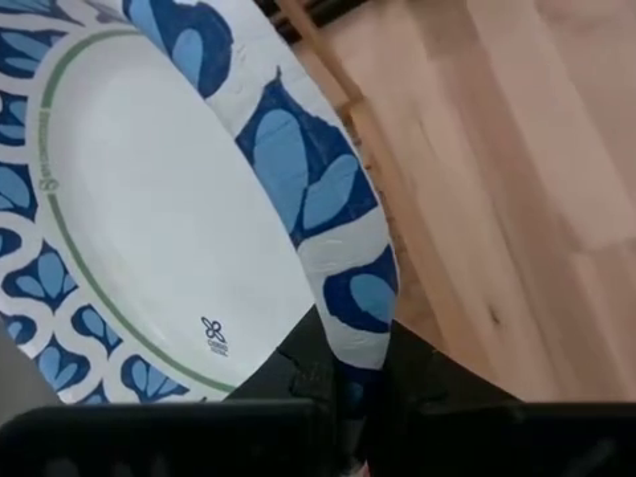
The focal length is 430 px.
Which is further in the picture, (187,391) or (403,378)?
(187,391)

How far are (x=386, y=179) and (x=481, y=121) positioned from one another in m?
0.084

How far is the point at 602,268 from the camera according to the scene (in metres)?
0.274

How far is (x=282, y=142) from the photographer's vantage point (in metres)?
0.074

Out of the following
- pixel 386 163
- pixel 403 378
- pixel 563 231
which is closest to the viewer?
pixel 403 378

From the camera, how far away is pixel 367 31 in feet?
1.303

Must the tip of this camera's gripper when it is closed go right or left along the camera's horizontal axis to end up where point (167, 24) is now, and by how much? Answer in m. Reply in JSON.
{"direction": "left", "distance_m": 0.034}

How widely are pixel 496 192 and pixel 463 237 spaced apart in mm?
40

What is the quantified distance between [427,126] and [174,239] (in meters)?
0.250

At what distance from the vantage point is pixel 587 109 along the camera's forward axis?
298mm

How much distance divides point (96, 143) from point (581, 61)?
1.045ft

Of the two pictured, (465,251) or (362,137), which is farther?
(362,137)

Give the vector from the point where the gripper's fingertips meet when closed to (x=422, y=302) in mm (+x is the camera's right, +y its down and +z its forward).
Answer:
(71, 28, 215)

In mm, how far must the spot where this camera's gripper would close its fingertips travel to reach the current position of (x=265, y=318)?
54

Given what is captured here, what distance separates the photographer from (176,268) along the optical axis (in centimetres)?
17.5

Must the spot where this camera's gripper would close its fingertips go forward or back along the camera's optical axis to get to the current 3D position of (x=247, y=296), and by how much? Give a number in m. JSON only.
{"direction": "forward", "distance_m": 0.050}

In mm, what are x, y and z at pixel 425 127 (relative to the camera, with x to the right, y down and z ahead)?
(88, -90, 353)

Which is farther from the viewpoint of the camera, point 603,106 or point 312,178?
point 603,106

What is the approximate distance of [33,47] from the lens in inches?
6.34

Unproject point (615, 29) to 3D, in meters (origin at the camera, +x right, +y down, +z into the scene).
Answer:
(0.205, -0.144, 0.301)

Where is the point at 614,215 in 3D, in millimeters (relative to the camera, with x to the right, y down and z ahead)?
(188, -15, 277)

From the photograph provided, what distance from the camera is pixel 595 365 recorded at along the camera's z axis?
26.6 centimetres

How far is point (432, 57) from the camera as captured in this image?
0.362 metres

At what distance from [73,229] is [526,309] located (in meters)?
0.275

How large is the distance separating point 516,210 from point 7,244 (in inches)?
11.89

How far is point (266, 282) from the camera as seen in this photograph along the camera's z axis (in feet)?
0.495

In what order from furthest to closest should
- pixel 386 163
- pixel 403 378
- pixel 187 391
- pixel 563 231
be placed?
1. pixel 386 163
2. pixel 563 231
3. pixel 187 391
4. pixel 403 378
